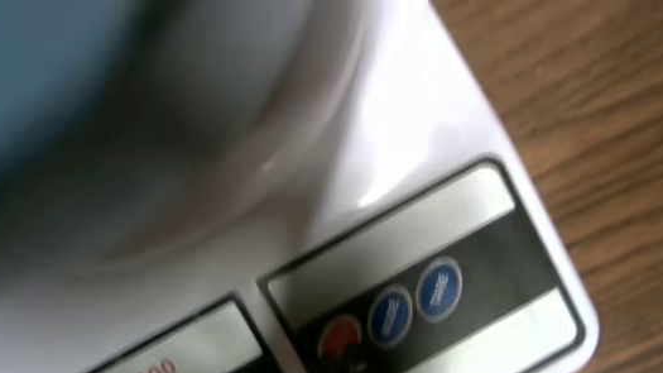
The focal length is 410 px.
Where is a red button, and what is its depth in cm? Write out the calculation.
Pixel: (342, 330)
Edge pixels: (319, 351), (358, 322)
Span in pixels = √((358 − 319)² + (351 − 322)²) = 49 px
Physical span ≈ 1.2 cm
Distance from the camera = focal length × physical span / span in pixels = 410 × 1.2 / 49 = 10.0 cm
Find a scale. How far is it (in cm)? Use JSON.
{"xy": [140, 355], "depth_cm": 10.2}
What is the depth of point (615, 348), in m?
0.120
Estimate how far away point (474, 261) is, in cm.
10.4
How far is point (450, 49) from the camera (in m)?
0.105
